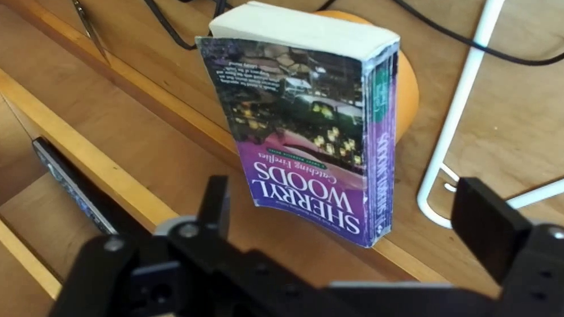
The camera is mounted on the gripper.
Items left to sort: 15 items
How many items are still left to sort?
There are 15 items left to sort.
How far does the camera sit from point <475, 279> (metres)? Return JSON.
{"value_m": 0.384}
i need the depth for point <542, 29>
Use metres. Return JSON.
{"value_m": 0.213}
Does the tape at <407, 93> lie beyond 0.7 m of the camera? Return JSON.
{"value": false}
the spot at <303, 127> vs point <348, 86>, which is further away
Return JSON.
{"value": "spot at <303, 127>"}
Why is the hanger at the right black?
It's white, not black.
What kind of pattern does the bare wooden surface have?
Grain
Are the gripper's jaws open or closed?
The gripper's jaws are open.
